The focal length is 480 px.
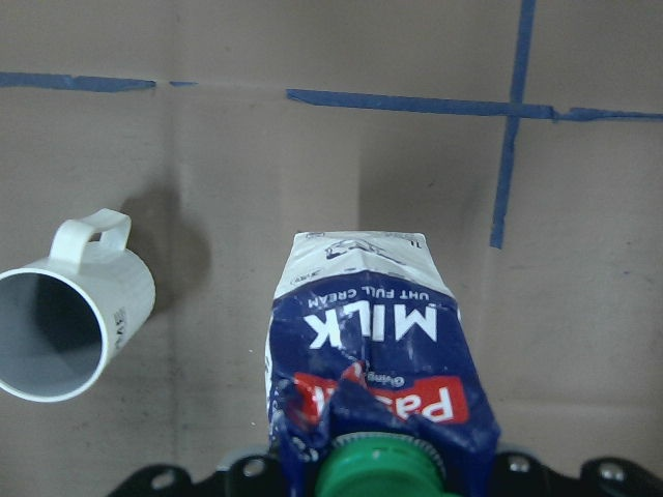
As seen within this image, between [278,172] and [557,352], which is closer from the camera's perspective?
[278,172]

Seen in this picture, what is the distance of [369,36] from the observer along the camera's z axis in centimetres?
34.0

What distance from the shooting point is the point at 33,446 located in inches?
16.10

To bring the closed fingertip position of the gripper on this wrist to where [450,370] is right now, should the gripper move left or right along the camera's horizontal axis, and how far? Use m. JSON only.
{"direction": "right", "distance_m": 0.023}

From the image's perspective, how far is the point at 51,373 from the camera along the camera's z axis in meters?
0.316

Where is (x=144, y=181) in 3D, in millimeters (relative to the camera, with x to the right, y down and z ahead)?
(-141, -51, 359)

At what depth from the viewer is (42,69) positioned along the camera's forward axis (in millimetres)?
338

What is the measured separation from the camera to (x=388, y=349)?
150mm

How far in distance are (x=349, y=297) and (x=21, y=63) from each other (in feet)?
1.045

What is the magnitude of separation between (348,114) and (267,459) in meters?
0.278

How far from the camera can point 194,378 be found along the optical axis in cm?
39.6

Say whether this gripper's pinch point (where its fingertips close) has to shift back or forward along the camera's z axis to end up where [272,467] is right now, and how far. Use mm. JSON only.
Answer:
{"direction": "back", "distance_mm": 42}

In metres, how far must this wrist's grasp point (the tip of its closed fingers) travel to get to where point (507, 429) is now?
0.306

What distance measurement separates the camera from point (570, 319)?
1.290 feet

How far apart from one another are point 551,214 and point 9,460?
49.6 centimetres

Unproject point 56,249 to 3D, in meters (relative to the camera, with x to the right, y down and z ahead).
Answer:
(-0.164, -0.001, 0.285)

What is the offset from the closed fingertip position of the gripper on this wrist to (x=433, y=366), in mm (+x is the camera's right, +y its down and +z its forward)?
(18, -23, -16)

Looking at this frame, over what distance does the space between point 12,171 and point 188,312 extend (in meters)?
0.165

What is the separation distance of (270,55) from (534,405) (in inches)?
13.89

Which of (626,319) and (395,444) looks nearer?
(395,444)

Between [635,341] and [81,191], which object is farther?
[635,341]

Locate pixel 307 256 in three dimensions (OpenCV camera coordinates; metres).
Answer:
(-0.011, 0.003, 0.203)

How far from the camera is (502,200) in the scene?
371 millimetres

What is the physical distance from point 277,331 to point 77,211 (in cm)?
27.3

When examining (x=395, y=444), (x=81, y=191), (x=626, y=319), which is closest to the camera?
(x=395, y=444)

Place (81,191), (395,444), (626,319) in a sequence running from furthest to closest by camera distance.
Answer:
(626,319) → (81,191) → (395,444)

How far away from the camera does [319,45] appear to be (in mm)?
340
